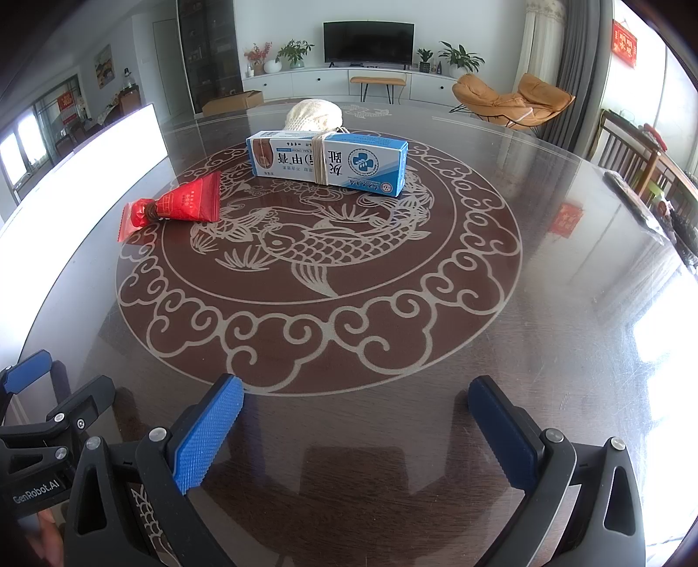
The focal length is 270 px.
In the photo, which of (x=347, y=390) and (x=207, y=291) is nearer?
(x=347, y=390)

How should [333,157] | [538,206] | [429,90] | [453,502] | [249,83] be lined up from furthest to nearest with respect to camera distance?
[249,83] > [429,90] > [538,206] > [333,157] > [453,502]

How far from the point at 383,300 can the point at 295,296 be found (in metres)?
0.048

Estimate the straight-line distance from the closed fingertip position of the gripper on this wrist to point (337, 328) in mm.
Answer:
25

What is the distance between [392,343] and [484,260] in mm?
90

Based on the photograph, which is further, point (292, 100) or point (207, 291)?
point (292, 100)

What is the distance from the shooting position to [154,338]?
12.9 cm

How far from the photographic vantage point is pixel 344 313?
140 mm

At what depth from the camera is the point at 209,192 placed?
0.611 ft

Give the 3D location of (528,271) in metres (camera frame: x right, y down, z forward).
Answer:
(0.122, -0.020, 0.159)

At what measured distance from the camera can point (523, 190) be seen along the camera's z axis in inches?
9.00

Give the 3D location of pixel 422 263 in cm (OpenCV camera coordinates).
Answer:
(4.3, -2.3, 16.1)

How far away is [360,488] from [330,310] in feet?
0.292

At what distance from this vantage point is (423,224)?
0.603ft

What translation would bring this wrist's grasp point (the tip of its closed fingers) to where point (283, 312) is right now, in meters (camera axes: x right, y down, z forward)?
(-0.038, -0.030, 0.011)

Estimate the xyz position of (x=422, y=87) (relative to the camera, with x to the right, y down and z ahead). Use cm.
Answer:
(64.7, -200.2, 189.4)

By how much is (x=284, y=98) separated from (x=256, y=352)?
10.103ft

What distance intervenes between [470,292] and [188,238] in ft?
0.680

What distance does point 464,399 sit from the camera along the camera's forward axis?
112mm

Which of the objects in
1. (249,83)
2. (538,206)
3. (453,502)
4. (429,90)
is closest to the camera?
(453,502)

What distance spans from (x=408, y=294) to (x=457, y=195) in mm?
124

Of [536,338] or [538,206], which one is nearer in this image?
[536,338]

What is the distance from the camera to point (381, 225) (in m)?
0.183

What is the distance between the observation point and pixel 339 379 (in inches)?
4.69

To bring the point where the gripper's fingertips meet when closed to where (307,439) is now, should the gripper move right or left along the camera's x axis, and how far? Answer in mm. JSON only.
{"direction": "left", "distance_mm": 21}

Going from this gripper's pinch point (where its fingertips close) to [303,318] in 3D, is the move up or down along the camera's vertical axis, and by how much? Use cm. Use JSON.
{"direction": "up", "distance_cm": 2.7}

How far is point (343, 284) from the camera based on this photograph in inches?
5.95
